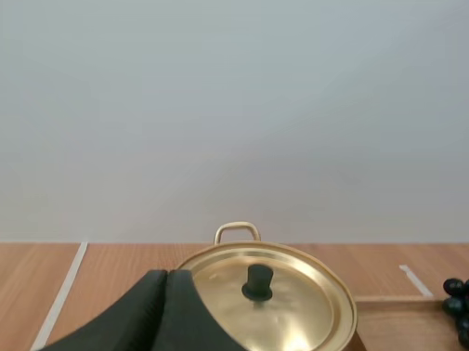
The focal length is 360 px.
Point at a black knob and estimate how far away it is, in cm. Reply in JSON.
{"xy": [255, 290], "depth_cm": 30.9}
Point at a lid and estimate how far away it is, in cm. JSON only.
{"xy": [274, 298], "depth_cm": 31.3}
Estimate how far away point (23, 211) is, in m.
0.501
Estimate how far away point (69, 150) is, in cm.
46.5
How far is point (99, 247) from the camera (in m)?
0.515
